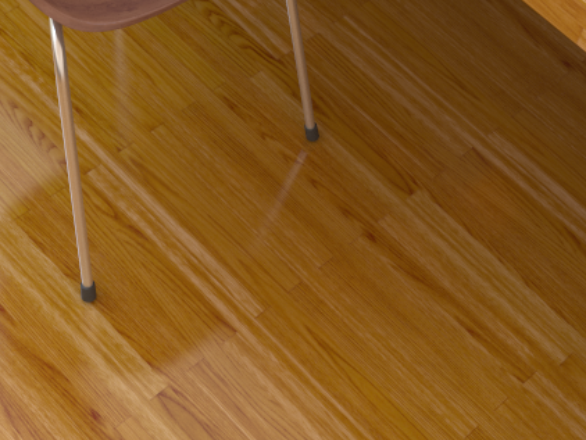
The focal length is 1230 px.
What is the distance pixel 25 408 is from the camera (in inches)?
54.9

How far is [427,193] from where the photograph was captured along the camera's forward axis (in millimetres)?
1586

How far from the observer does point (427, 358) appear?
57.5 inches

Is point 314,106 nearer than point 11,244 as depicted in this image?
No

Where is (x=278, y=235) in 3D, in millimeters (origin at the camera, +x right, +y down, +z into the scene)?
(-17, 19, 1536)

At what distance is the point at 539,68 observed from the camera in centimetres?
171

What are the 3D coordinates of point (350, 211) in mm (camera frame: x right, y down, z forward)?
(74, -11, 1562)

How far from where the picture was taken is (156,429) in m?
1.39

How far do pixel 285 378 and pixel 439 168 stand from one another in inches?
14.3

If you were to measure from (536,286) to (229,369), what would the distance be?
40 cm

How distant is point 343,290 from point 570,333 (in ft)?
0.93

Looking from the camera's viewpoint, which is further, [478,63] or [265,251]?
[478,63]

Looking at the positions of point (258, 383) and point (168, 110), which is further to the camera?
point (168, 110)

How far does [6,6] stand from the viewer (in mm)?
1692

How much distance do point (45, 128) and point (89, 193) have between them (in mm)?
115

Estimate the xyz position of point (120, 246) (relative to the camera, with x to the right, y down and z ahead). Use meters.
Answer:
(-0.21, 0.03, 1.51)

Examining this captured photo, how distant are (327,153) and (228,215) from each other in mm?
161

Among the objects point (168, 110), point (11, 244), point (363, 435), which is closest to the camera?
point (363, 435)

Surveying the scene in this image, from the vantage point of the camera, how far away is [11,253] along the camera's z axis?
1495 mm

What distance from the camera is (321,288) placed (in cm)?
150

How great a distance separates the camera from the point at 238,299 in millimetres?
1485

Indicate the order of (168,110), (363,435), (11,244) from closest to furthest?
1. (363,435)
2. (11,244)
3. (168,110)

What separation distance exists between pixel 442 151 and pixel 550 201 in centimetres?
16
